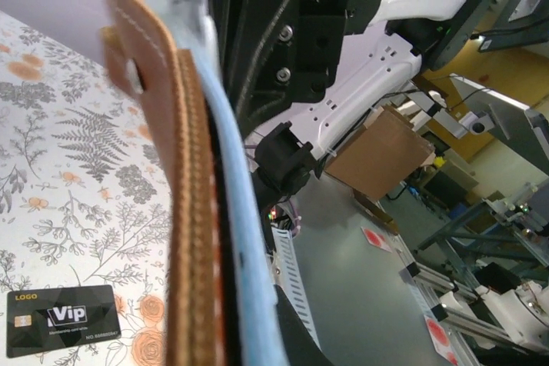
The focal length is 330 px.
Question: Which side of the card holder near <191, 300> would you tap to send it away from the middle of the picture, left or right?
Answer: right

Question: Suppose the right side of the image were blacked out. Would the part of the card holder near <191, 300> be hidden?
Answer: no

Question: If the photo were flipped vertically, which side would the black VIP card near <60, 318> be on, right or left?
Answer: left

